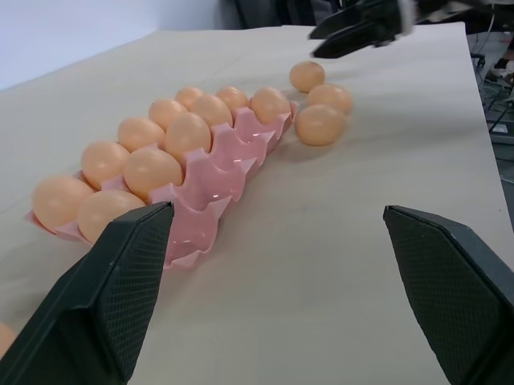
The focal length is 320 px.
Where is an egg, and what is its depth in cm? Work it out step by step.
Location: (58, 196)
Edge pixels: (41, 223), (73, 177)
Span in pixels = sqrt((73 - 41)**2 + (223 - 177)**2) = 56 px
Actual span ~ 3.3 cm
Distance = focal length * actual span / span in pixels = 320 * 3.3 / 56 = 18.9 cm
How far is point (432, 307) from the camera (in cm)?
7.7
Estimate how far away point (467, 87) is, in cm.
35.7
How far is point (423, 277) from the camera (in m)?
0.081
